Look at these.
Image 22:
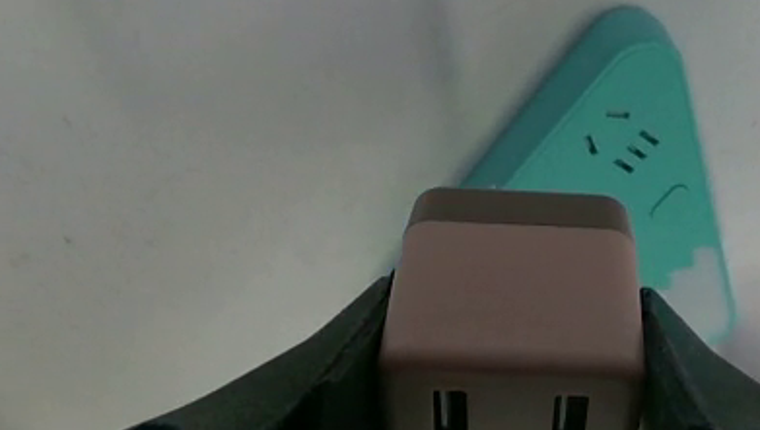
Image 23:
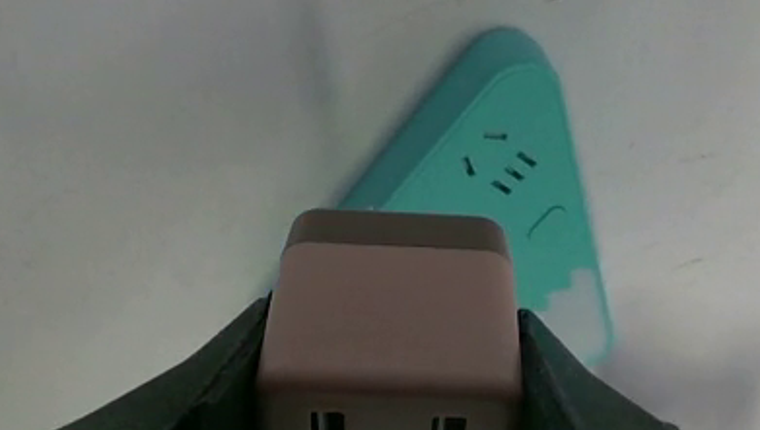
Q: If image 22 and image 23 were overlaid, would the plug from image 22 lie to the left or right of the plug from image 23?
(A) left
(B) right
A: B
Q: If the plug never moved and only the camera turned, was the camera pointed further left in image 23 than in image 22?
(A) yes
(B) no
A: B
